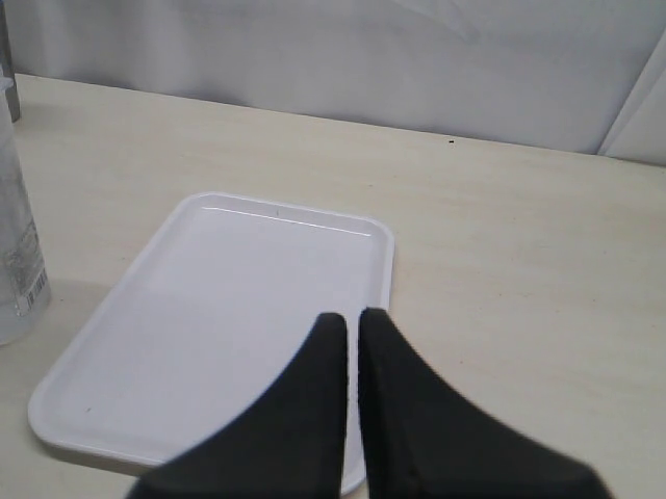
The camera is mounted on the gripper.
Q1. Say how much deeper point (392, 161) sits than point (16, 267). (Unit: mm) Tell me briefly.
A1. The extra depth of point (392, 161) over point (16, 267) is 283 millimetres.

Q2. Give the depth of point (634, 318) relative to the camera. (Unit: mm) Tell me briefly.
A2. Point (634, 318) lies at roughly 422 millimetres from the camera.

Q3. Determine the distance from point (492, 349) to point (343, 177). (Unit: mm) Tell me briefly.
A3. From point (492, 349) to point (343, 177) it is 263 millimetres.

Q4. Between point (392, 161) and point (16, 267), how far is it in mm? Tell me briefly.
A4. Point (392, 161) lies at a distance from point (16, 267) of about 407 millimetres.

Q5. distance camera point (141, 117)
(Unit: mm) Tell me briefly.
A5. Point (141, 117) is at a depth of 644 millimetres.

